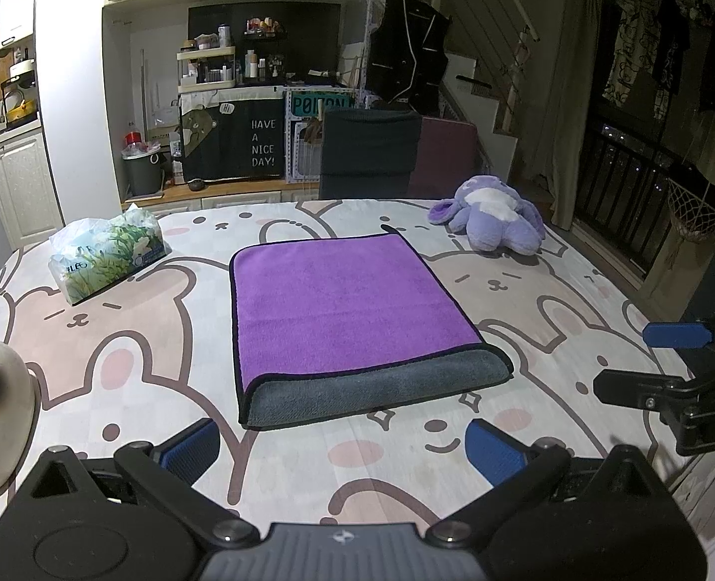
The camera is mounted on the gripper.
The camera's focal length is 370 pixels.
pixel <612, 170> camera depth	235.8 centimetres
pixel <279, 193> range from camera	214.6 centimetres
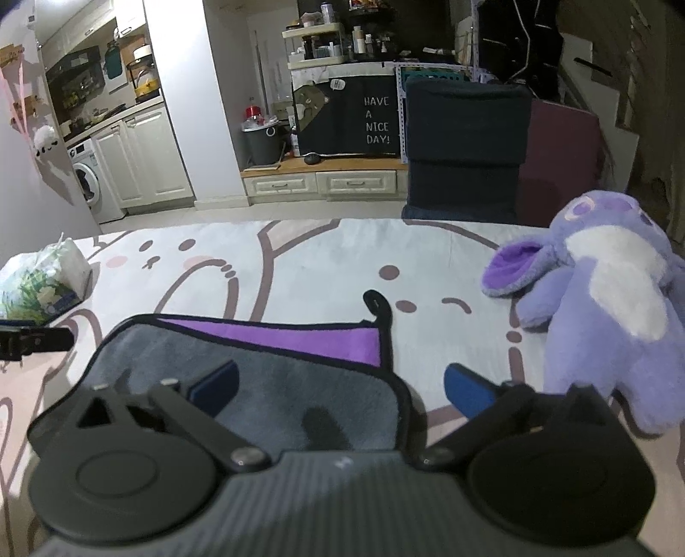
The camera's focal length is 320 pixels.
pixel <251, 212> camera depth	197.3 centimetres
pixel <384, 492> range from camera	4.7 centimetres
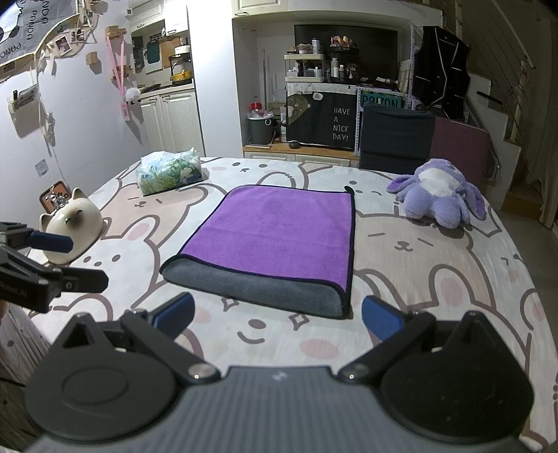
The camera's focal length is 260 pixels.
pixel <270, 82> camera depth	226.5 centimetres
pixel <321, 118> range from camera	204.1 centimetres
